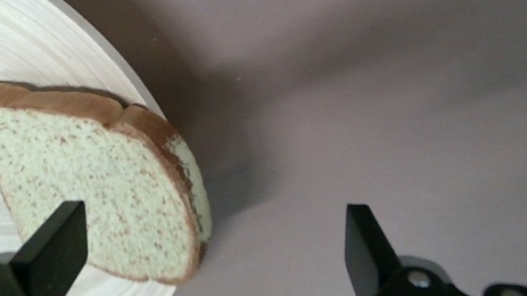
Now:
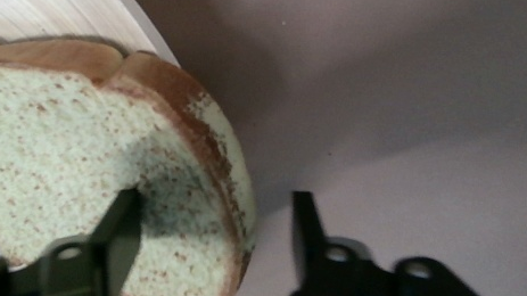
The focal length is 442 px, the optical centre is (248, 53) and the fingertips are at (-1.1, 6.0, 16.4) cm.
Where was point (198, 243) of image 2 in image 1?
[170, 236]
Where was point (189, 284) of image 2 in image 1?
[165, 264]
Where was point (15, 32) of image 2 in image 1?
[44, 81]
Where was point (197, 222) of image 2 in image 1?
[168, 222]
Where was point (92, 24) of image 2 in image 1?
[102, 82]
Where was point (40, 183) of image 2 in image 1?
[57, 192]
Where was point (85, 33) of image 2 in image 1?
[97, 87]
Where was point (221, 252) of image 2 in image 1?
[185, 242]
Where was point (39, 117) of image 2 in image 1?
[61, 146]
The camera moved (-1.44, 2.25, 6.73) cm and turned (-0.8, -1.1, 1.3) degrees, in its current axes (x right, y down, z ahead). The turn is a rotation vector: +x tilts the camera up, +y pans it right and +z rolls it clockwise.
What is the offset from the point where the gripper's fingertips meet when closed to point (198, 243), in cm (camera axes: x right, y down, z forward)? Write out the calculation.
Match in image 1: (170, 236)
Lens distortion: small, but there's too little parallax to triangulate reliably
Depth by eye ~ 14.8 cm
Right of the camera = (x - centre x) * depth / focal length = (198 - 248) * 14.8 / 442 = -1.7 cm
Down from the camera = (y - centre y) * depth / focal length = (243 - 53) * 14.8 / 442 = 6.4 cm
From the fingertips = (right, down, depth) - fingertips = (-1.7, 6.4, 14.8) - (-1.1, 6.0, 16.4) = (-0.6, 0.4, -1.6) cm
If I closed now, would that point be between the fingertips? yes
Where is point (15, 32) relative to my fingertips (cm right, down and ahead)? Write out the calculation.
Match in image 1: (44, 81)
Lens distortion: small
With the camera's turn undone = (44, 81) rotated by (0.8, 1.1, -1.3) degrees = (55, 79)
Shift in y = 79 - 32 = 47 px
Pixels from centre = 79 - 53 = 26 px
Depth = (focal length * move down - pixels from centre * move ahead) / shift = (442 * 2.25 - 26 * 6.73) / 47 = (994.5 - 174.98) / 47 = 819.52 / 47 = 17.4 cm
Right of the camera = (x - centre x) * depth / focal length = (15 - 248) * 17.4 / 442 = -9.2 cm
Down from the camera = (y - centre y) * depth / focal length = (32 - 53) * 17.4 / 442 = -0.8 cm
From the fingertips = (right, down, depth) - fingertips = (-9.2, -0.8, 17.4) - (-1.1, 6.0, 16.4) = (-8.1, -6.8, 1.0) cm
If I closed now, would that point be between the fingertips? no
